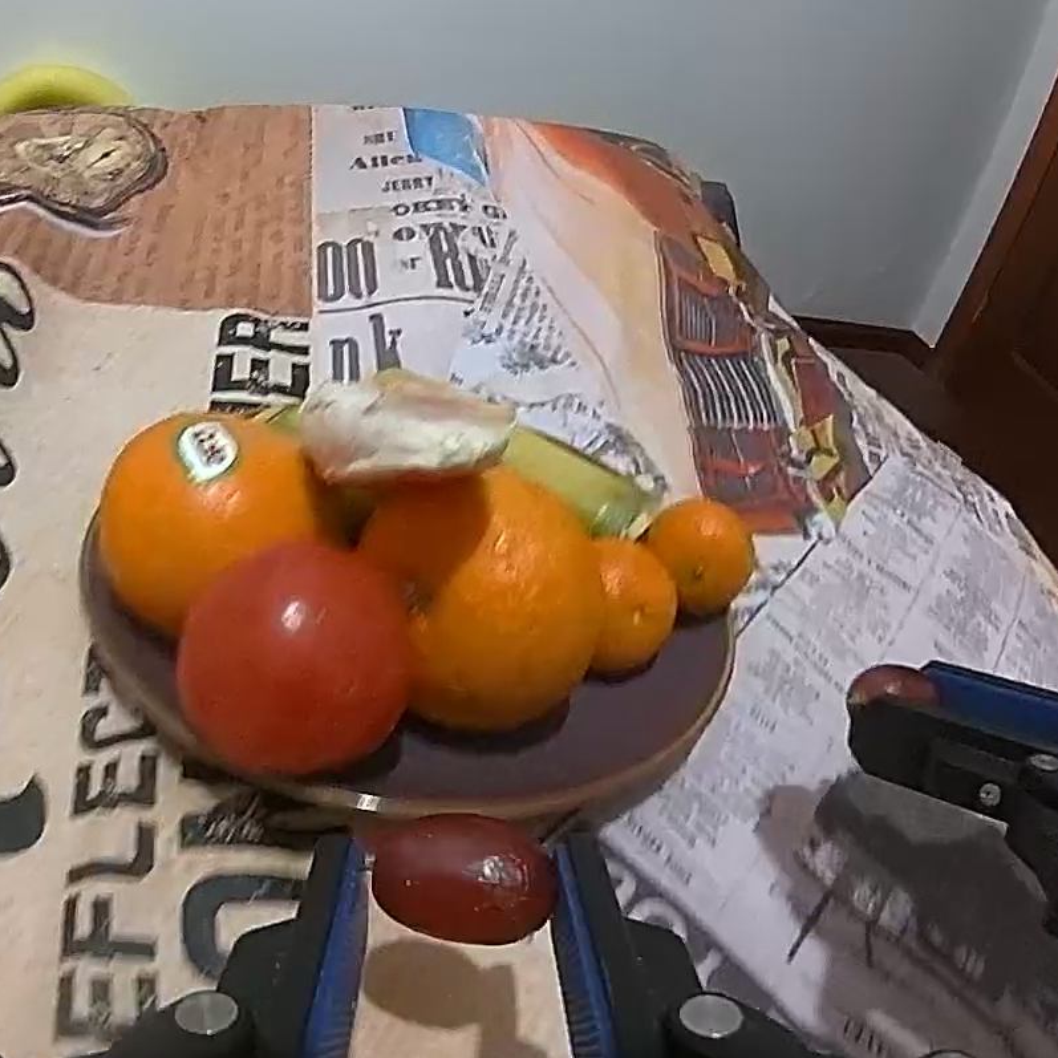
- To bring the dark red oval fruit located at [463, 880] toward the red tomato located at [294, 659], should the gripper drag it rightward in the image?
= no
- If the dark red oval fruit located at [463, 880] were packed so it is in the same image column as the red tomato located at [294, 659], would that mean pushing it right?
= no
